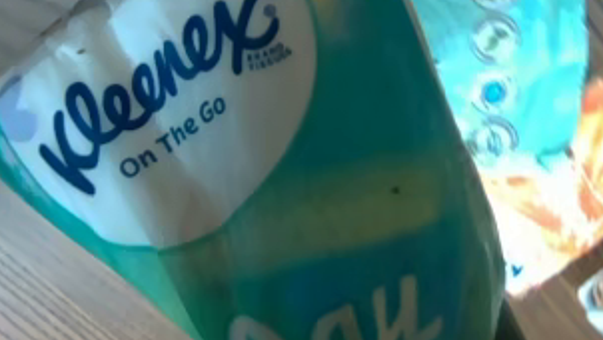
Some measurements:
- estimated 3D distance, the spot at pixel (192, 311) to the spot at pixel (552, 3): 14.8 cm
- the spot at pixel (274, 221) camera distance: 6.5 cm
- the spot at pixel (192, 311) z-depth: 6.8 cm
- the spot at pixel (326, 263) z distance from camera: 6.5 cm
- measured depth of the spot at pixel (250, 299): 6.6 cm
- est. distance the spot at pixel (470, 103) to the spot at pixel (274, 221): 13.5 cm
